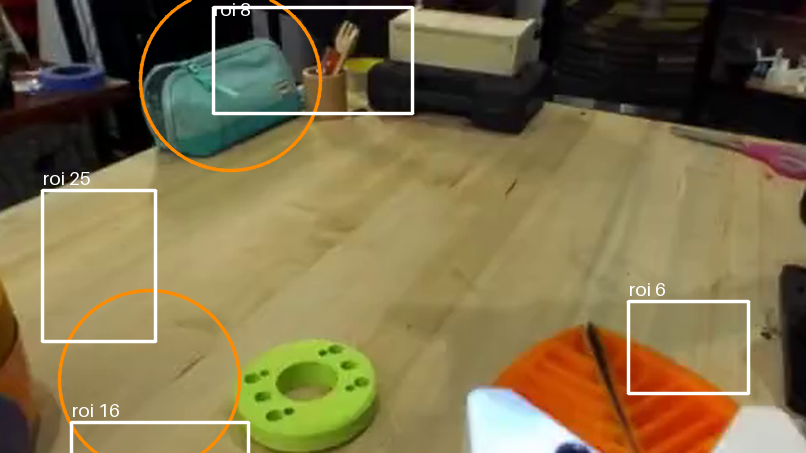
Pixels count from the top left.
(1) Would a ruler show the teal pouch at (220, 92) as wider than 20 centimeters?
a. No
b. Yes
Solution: a
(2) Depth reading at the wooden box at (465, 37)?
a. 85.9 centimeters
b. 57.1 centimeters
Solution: a
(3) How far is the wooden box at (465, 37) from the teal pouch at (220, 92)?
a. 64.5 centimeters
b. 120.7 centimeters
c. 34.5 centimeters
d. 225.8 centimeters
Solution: c
